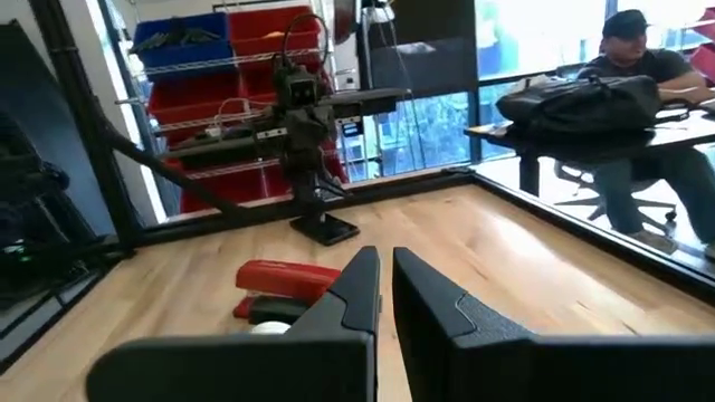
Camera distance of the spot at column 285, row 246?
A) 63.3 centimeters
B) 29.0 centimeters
A
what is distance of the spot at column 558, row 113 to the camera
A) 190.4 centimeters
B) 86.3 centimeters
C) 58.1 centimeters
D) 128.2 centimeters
D
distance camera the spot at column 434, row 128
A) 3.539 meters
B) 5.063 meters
A
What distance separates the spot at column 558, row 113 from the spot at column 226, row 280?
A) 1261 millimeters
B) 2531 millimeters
A
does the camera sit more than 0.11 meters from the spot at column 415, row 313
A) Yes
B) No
B
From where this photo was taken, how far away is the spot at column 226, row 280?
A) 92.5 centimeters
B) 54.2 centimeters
B
